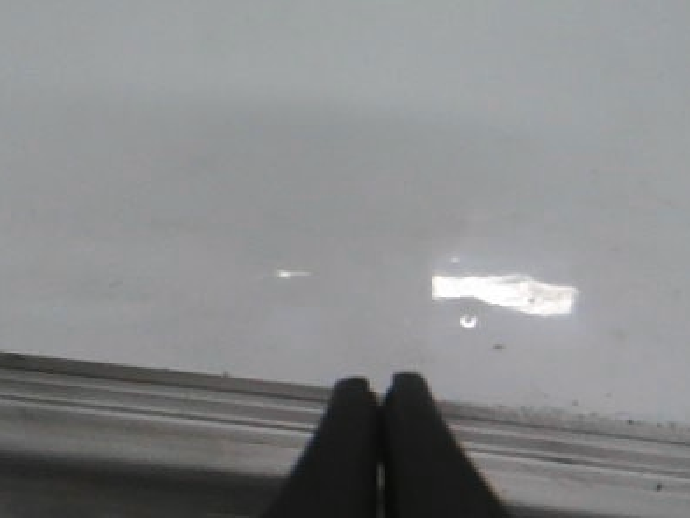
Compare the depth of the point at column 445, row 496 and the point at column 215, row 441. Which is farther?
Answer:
the point at column 215, row 441
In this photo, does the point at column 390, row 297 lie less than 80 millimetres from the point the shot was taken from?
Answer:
nope
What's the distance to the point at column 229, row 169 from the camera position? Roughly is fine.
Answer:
about 170 millimetres
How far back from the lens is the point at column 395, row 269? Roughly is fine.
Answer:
about 169 millimetres
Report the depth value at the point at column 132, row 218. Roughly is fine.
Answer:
about 172 millimetres
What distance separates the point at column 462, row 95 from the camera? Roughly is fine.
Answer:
about 167 millimetres
